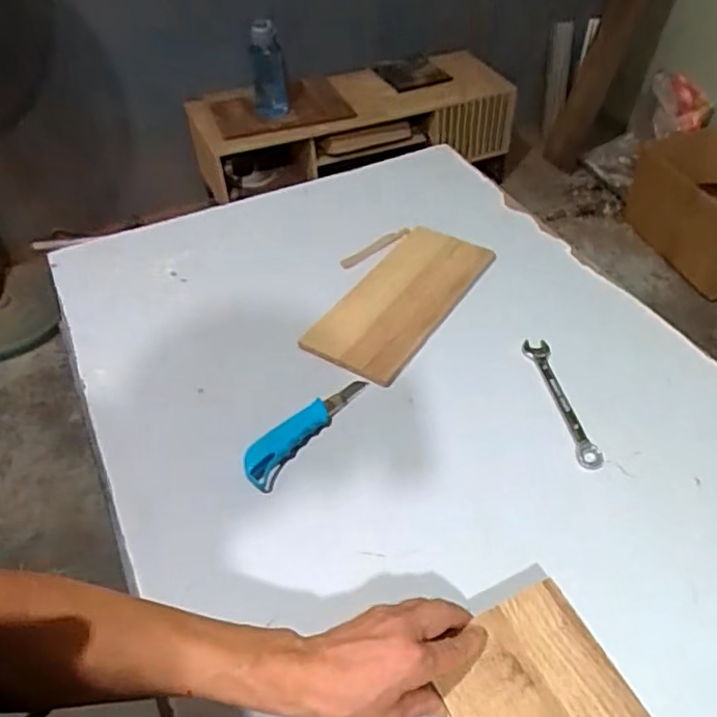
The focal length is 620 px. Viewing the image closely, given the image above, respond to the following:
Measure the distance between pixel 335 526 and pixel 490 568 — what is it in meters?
0.158

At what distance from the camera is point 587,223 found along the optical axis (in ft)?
7.746

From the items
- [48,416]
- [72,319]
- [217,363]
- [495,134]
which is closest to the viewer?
[217,363]

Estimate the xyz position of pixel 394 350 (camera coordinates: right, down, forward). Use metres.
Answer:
(0.046, -0.010, 0.775)

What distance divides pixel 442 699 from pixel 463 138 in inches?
84.61

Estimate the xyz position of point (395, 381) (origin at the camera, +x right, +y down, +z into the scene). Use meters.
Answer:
(0.046, 0.028, 0.752)

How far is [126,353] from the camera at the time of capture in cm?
81.7

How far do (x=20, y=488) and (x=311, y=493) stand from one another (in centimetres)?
142.8

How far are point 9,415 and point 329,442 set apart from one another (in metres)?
1.756

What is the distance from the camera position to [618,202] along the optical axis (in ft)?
7.565

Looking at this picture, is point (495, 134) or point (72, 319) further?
point (495, 134)

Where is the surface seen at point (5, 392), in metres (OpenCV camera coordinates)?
(-1.151, 0.113, 2.115)

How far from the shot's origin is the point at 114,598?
430 mm

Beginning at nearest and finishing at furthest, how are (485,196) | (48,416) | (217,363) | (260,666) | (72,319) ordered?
(260,666)
(217,363)
(72,319)
(485,196)
(48,416)

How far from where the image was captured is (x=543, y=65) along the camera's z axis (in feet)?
8.481

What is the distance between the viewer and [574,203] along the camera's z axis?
7.815 feet

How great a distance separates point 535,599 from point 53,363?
2.029m

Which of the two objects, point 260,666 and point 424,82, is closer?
point 260,666

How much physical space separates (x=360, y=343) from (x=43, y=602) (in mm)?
458

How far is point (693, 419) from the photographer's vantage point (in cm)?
67.2

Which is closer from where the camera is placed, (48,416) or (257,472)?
(257,472)

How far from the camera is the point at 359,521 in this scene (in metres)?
0.629

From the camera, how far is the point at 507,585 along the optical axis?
569 millimetres
